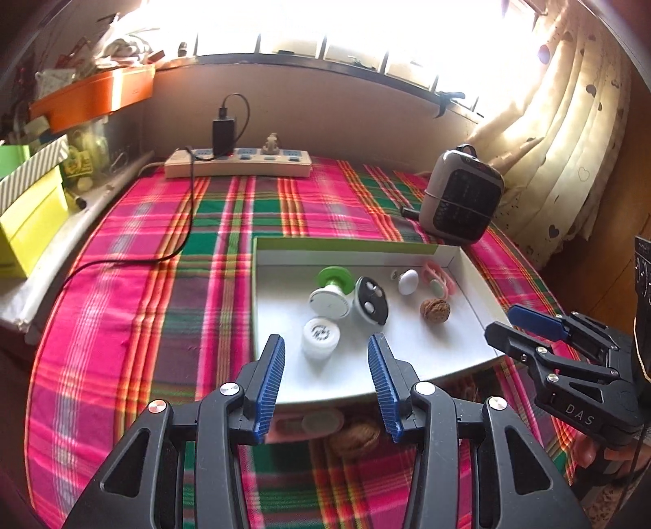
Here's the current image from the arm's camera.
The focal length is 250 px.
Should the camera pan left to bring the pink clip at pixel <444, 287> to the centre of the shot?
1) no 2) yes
1
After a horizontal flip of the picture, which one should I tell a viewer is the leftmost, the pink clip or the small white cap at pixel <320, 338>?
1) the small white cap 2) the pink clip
2
